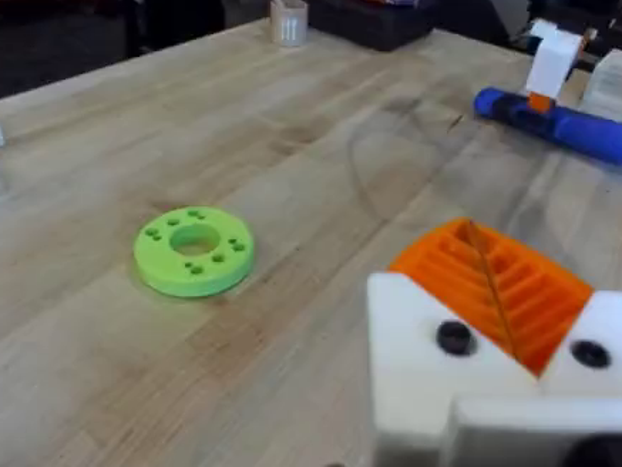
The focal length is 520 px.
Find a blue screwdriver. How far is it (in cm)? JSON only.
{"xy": [598, 137], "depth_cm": 60.1}
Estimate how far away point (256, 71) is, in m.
0.708
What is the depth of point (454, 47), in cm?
89.3
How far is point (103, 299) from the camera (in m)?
0.363
